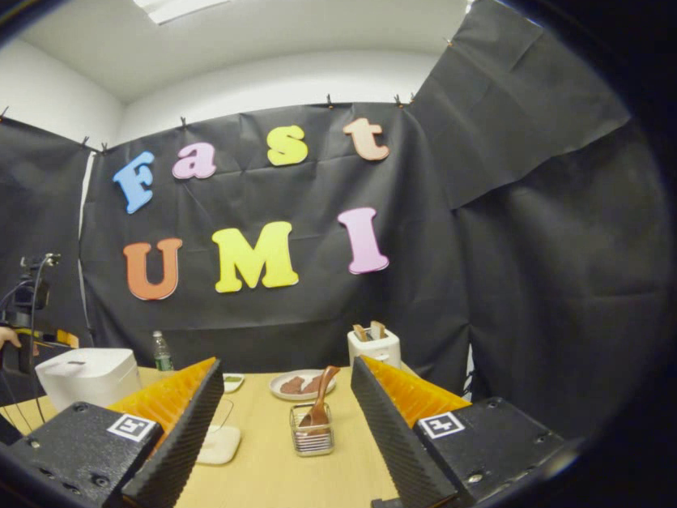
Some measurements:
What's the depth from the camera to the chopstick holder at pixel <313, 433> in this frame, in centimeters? 34.5 centimeters or so.
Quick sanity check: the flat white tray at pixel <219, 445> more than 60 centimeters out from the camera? no
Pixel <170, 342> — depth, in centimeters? Approximately 93.5 centimeters.
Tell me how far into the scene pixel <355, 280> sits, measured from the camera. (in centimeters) It's about 107.0 centimeters away.
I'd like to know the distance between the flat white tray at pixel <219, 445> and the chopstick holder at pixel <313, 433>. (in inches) About 8.3 inches, straight-line.
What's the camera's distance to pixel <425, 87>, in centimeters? That's 107.7 centimeters.
